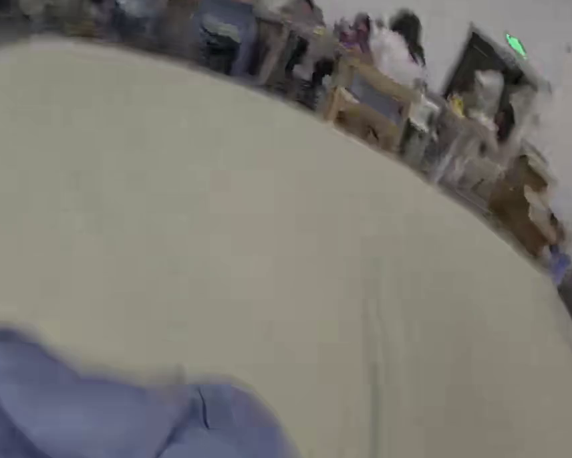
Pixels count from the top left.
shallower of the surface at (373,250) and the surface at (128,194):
the surface at (128,194)
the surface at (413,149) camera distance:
4021 mm
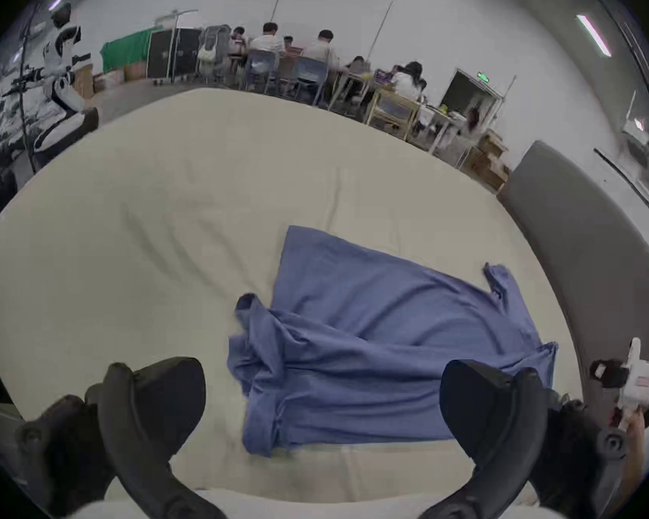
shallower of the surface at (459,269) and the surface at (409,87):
the surface at (459,269)
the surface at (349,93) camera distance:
3429 mm
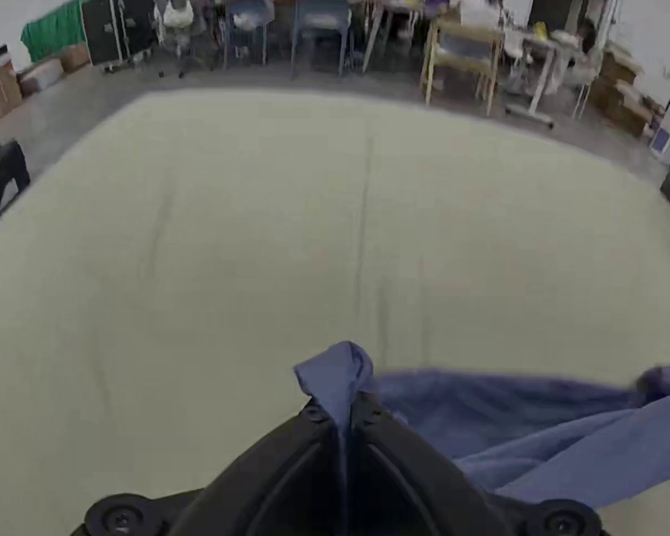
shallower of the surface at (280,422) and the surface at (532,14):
the surface at (280,422)
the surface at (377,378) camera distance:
293 mm
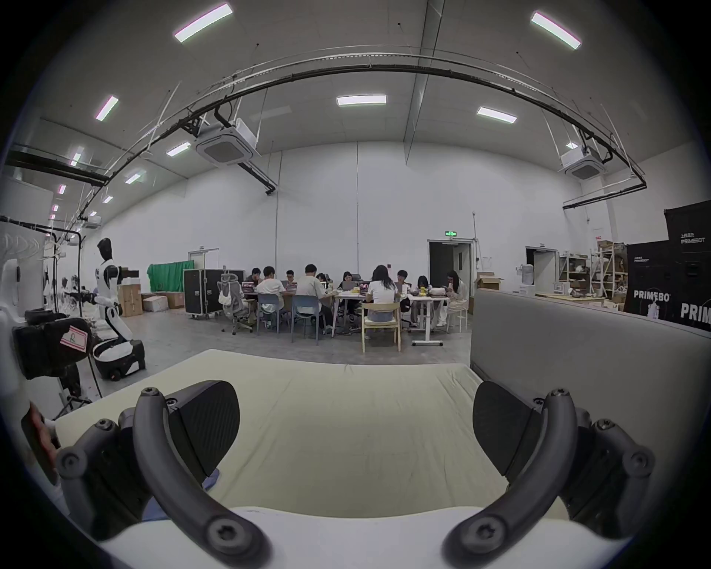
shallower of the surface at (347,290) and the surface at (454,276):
the surface at (454,276)
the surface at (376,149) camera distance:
5820 mm
